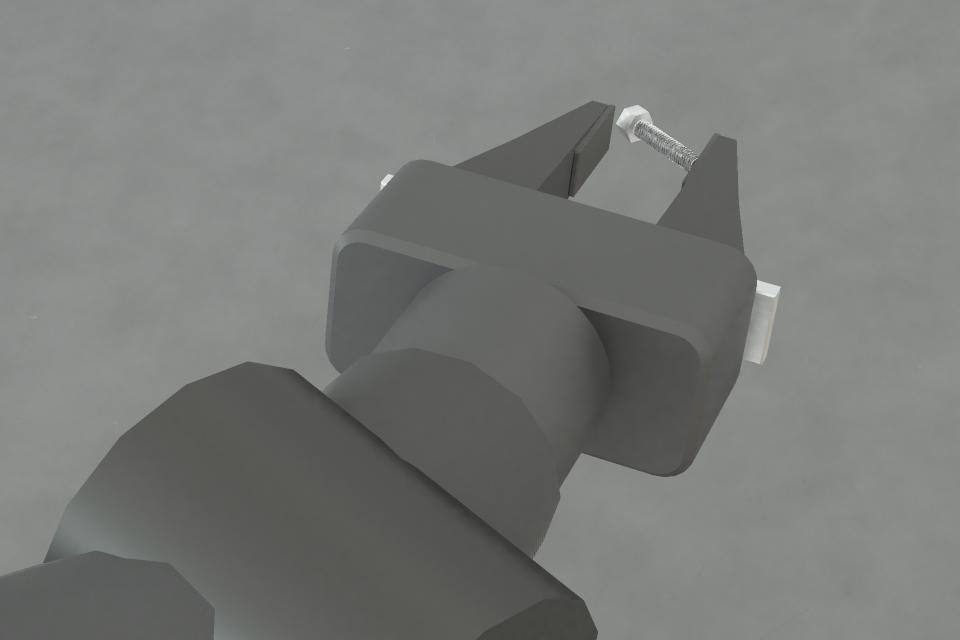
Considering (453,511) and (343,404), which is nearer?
(453,511)

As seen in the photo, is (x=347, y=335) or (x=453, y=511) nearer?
(x=453, y=511)

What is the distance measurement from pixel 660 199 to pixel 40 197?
21.38 inches

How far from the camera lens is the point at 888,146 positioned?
83.00 inches

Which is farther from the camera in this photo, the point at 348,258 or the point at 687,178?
the point at 687,178

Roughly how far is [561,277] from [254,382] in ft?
0.376

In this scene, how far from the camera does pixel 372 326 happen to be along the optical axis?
0.634m

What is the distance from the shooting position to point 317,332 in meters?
2.006

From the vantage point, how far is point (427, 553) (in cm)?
49.2

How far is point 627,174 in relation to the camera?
2.101 meters

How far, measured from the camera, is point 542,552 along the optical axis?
186.2 centimetres

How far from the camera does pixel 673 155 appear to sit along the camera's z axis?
0.722 m

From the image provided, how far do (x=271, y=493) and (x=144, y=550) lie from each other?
2.9 centimetres

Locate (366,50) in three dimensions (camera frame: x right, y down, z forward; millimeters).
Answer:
(-104, -247, 2209)

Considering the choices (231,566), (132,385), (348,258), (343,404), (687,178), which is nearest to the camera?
(231,566)

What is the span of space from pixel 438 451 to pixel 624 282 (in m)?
0.098

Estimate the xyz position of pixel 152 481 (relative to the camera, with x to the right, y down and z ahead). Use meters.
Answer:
(-0.069, 0.034, 0.504)

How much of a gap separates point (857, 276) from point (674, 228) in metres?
1.380

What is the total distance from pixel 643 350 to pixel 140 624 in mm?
172

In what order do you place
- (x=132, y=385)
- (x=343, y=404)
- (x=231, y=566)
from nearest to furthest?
(x=231, y=566) < (x=343, y=404) < (x=132, y=385)

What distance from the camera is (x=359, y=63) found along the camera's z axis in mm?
2199

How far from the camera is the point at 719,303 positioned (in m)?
0.614

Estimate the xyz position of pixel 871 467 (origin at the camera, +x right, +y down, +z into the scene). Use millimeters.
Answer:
(309, 116, 1898)
